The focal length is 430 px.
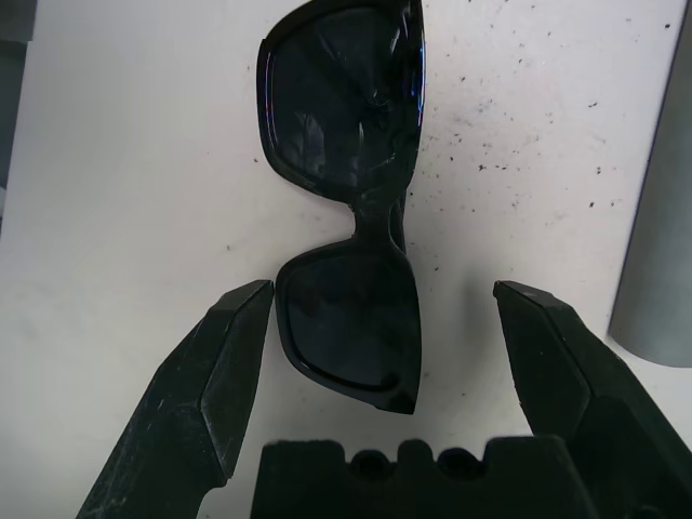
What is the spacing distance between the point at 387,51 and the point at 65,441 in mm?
185

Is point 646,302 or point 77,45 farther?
point 646,302

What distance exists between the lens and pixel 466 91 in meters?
0.139

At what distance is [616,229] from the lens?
0.519 ft

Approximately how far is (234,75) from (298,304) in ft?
0.243

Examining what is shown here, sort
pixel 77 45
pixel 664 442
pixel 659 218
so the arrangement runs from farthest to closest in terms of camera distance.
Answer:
pixel 659 218 → pixel 77 45 → pixel 664 442

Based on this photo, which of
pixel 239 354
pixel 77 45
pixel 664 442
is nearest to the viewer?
pixel 664 442

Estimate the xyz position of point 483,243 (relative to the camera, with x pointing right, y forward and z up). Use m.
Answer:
(0.053, 0.156, 0.004)

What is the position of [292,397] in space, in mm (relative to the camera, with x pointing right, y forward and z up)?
(-18, 170, -56)

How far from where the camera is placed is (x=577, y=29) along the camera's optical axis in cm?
13.5

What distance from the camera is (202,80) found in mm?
131

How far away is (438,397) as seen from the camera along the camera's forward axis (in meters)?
0.176

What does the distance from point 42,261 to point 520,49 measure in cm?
17.3

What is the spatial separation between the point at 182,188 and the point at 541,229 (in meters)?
0.127

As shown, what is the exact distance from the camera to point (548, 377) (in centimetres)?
9.3

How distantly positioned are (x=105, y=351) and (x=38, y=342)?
0.023 metres

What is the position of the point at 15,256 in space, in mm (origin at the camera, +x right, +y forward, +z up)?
(-108, 142, 0)

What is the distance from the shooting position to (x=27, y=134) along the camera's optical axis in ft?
0.428

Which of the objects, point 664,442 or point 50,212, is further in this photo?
point 50,212

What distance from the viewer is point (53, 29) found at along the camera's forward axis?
122mm

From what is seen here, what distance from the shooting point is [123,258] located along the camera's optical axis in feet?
0.481

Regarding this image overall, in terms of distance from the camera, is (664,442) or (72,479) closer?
(664,442)

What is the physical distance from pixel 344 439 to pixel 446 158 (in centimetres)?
12.0
